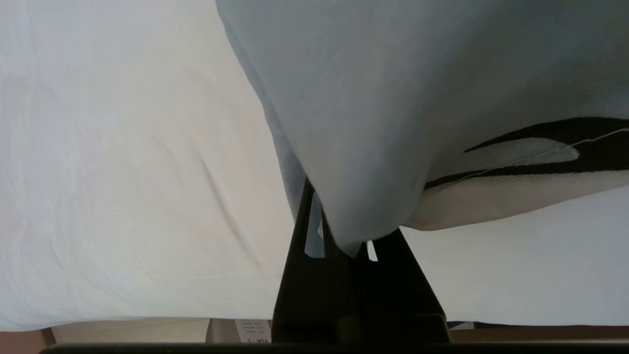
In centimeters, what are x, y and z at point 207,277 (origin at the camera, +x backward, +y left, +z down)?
(-28.4, 9.7, 8.6)

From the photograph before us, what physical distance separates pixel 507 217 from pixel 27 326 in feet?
2.057

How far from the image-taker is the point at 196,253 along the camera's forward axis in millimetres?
280

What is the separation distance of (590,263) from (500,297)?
49mm

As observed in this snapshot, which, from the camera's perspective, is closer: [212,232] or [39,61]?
[212,232]

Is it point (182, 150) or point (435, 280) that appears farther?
point (182, 150)

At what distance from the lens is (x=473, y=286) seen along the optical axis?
0.632ft

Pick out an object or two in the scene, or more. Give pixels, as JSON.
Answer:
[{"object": "pillow", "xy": [373, 98]}]

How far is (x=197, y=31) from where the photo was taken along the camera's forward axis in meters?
0.236

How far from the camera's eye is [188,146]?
0.260 metres

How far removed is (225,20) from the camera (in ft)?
0.691

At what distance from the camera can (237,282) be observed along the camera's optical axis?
0.894 ft

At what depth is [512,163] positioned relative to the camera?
16.6 cm

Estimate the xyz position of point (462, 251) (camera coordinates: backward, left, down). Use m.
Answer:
(-0.188, -0.087, 0.042)

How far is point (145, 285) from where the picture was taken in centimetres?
32.2

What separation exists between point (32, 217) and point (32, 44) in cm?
20.1

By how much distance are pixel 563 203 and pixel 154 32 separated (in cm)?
30.4

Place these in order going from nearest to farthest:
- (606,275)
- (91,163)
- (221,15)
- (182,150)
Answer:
(606,275) → (221,15) → (182,150) → (91,163)
